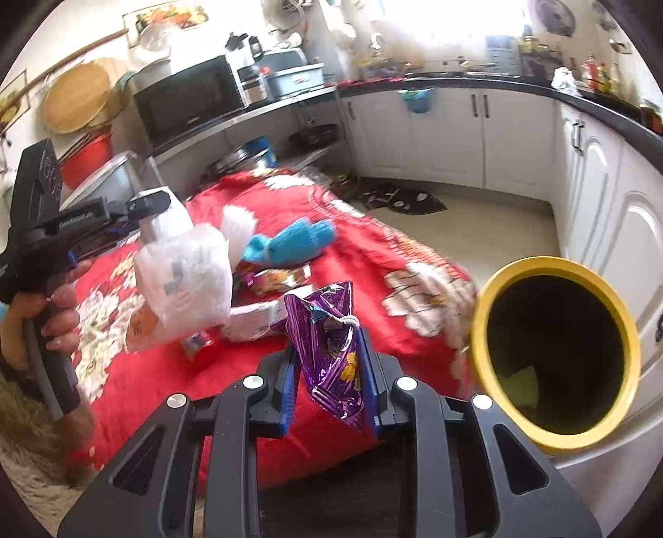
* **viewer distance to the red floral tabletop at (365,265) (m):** 0.293
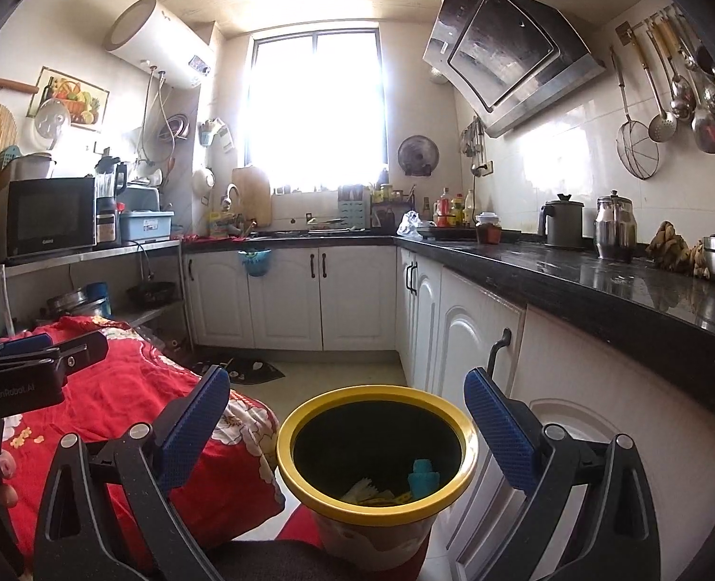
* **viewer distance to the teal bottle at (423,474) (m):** 0.395
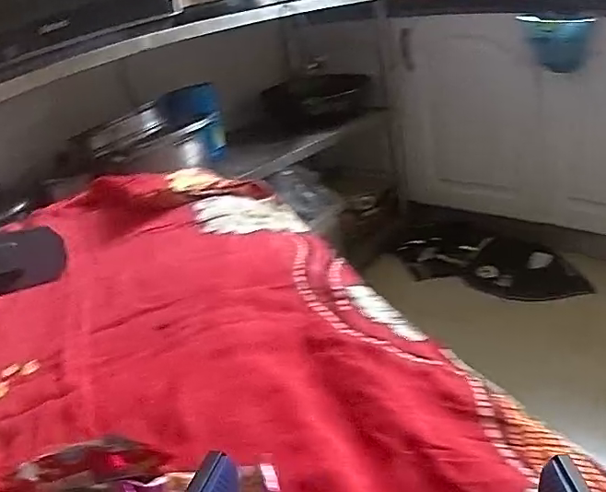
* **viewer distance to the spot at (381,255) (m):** 1.672
